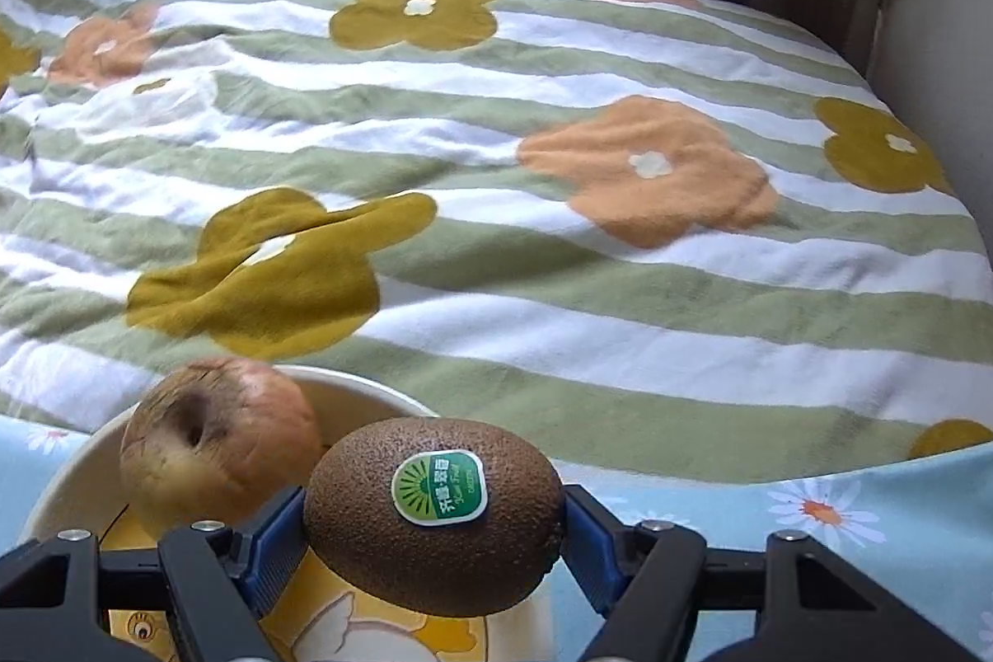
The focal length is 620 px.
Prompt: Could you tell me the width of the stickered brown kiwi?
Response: Approximately 5.3 centimeters.

